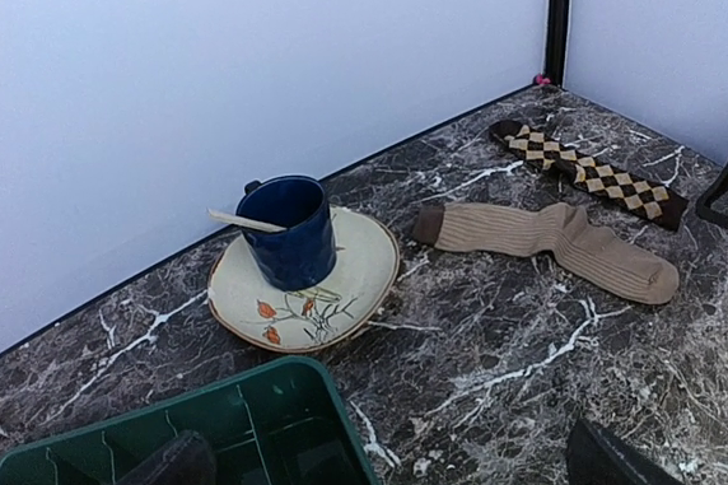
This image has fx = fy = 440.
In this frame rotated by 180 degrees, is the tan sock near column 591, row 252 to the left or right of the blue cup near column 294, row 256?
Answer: left
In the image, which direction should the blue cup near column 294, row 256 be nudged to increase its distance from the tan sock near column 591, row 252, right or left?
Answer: left
